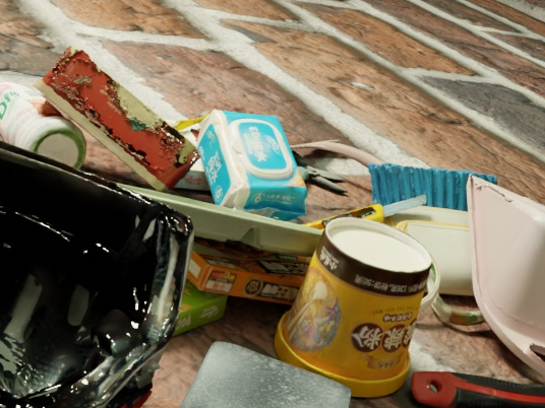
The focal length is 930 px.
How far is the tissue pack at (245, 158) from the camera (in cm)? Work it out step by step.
Opposite edges: (253, 114), (253, 213)
Actual span ≈ 10.9 cm
Span in the image = 213 − 114 = 99 px
Distance from the camera = focal length × actual span / span in the image = 930 × 10.9 / 99 = 102.4 cm
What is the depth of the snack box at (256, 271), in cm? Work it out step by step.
Opposite edges: (189, 261), (301, 284)
Actual span ≈ 10.3 cm
Span in the image = √((301 − 189)² + (284 − 261)²) = 114 px
Distance from the camera = focal length × actual span / span in the image = 930 × 10.3 / 114 = 84.0 cm
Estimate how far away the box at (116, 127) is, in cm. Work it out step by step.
Opposite edges: (54, 64), (185, 175)
Actual span ≈ 17.8 cm
Span in the image = √((185 − 54)² + (175 − 64)²) = 172 px
Distance from the camera = focal length × actual span / span in the image = 930 × 17.8 / 172 = 96.2 cm
